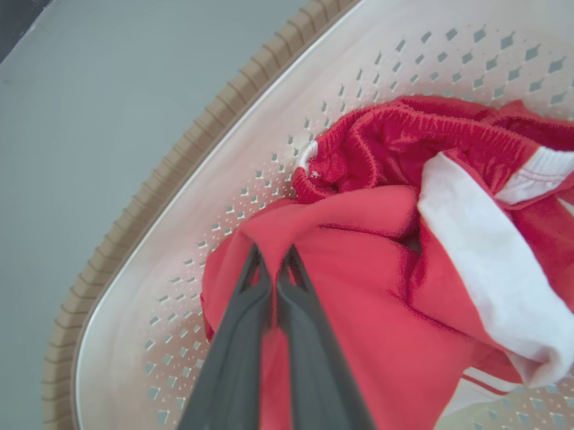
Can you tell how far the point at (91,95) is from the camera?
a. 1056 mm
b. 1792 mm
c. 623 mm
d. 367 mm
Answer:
d. 367 mm
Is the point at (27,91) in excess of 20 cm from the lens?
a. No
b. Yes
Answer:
b. Yes
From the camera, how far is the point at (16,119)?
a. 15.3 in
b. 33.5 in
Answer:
a. 15.3 in
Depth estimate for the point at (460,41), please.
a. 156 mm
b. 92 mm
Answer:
a. 156 mm
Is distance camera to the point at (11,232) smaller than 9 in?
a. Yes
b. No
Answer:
b. No
